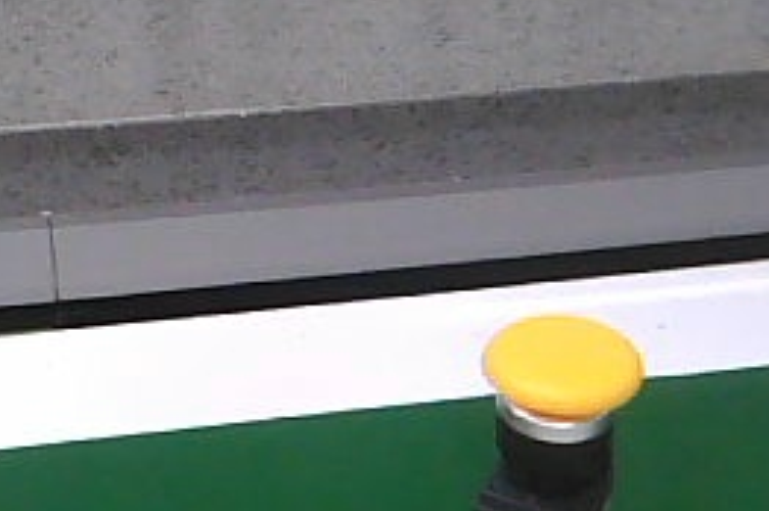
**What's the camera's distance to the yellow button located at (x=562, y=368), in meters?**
0.343 meters, roughly.

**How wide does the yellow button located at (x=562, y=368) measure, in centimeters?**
3.7 centimeters

